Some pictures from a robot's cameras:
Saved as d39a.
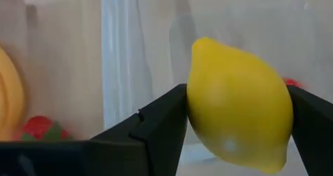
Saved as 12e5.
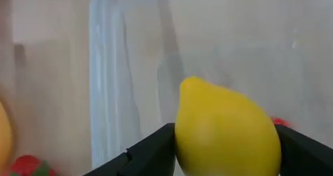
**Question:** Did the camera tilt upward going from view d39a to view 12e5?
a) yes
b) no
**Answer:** a

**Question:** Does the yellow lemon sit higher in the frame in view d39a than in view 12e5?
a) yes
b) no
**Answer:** a

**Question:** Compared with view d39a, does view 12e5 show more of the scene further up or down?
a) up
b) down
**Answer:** a

